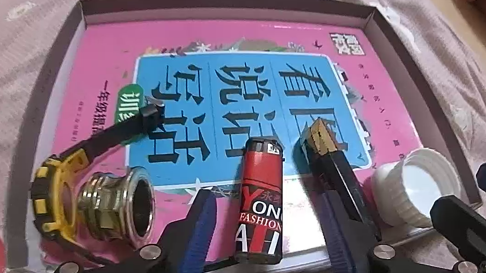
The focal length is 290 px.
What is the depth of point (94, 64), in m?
0.196
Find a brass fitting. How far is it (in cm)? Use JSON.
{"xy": [118, 204], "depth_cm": 11.1}
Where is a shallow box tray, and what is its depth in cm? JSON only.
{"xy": [396, 38], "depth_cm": 25.4}
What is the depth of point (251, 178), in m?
0.153
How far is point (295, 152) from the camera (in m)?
0.191
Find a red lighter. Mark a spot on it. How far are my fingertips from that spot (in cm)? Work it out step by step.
Where the fingertips would meet: at (270, 197), depth ≈ 13.1 cm
Red lighter: at (261, 200), depth ≈ 14.3 cm
Forward = object depth - fingertip depth = 14.3 - 13.1 = 1.2 cm
Right of the fingertips ≈ -0.4 cm
Down from the fingertips ≈ 0.5 cm
Total distance = √(forward² + right² + down²) = √(1.2² + (-0.4)² + 0.5²) = 1.4 cm
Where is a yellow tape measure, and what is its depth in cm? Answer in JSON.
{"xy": [53, 195], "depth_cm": 10.4}
